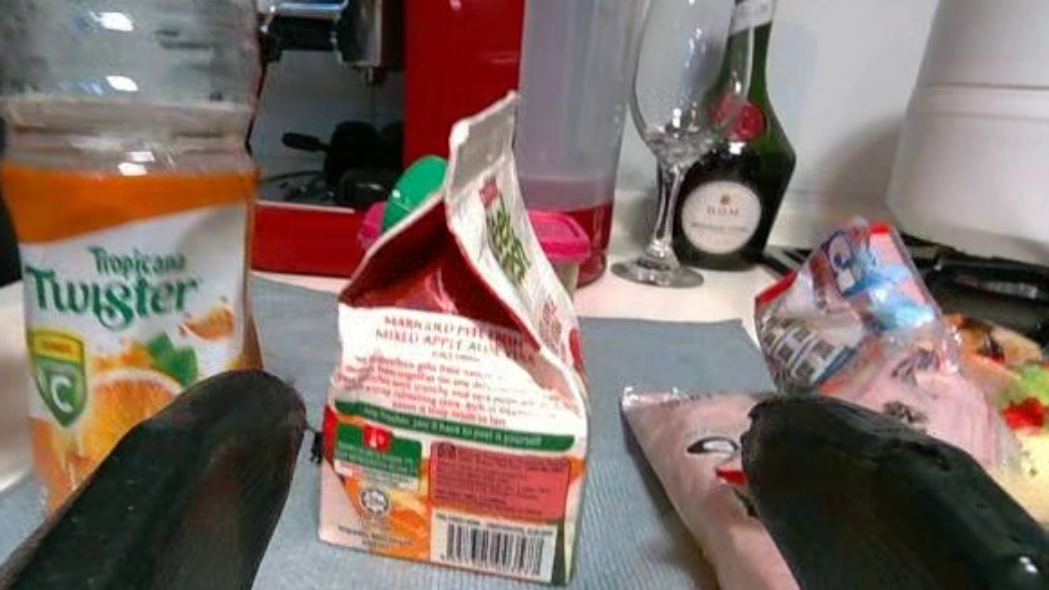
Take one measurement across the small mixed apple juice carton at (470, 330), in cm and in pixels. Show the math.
Physical size ≈ 11.6 cm
Edge pixels: (440, 564), (500, 101)
Size in the image = √((500 − 440)² + (564 − 101)²) = 467 px
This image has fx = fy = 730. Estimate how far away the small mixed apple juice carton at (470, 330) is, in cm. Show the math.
Distance from the camera = focal length × physical size ÷ size in the image = 730 × 11.6 ÷ 467 = 18.1 cm
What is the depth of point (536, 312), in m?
0.182
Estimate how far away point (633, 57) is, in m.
0.465
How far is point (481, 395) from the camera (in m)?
0.169
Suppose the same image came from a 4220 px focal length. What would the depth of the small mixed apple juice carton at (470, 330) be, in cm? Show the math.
Distance from the camera = focal length × physical size ÷ size in the image = 4220 × 11.6 ÷ 467 = 104.8 cm
